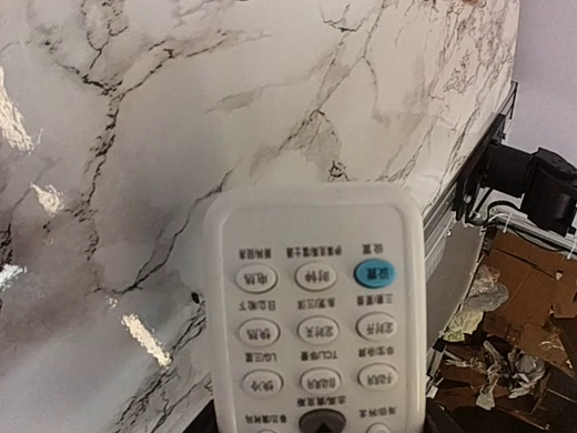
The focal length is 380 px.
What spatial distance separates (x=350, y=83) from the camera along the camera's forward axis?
16.6 cm

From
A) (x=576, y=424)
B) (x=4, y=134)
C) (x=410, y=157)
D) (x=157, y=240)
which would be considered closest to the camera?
(x=4, y=134)

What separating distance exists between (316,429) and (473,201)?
43.9 cm

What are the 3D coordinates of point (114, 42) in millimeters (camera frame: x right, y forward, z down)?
(-45, 81, -44)

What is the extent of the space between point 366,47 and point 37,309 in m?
0.171

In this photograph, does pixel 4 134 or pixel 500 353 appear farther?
pixel 500 353

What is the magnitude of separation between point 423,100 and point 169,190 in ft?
0.639

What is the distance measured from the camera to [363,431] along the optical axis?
7.4 cm

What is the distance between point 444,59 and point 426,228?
0.565ft

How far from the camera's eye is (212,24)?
0.101 metres

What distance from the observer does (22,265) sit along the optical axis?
0.081 meters

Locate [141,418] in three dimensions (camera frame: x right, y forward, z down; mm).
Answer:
(-63, 133, 83)

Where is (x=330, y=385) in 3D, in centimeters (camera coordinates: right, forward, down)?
(0.9, 7.5, 3.6)

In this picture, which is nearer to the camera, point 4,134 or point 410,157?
point 4,134

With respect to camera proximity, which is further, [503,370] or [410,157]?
[503,370]

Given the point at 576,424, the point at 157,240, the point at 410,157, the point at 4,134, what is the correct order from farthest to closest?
the point at 576,424
the point at 410,157
the point at 157,240
the point at 4,134

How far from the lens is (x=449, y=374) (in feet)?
10.654

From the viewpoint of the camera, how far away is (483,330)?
277.7 centimetres

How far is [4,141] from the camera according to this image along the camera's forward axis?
69mm

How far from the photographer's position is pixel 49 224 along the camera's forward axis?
0.085 metres

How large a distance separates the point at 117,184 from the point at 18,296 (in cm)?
4.2

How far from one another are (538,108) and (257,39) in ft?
2.038

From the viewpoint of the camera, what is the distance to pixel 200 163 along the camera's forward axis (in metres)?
0.118
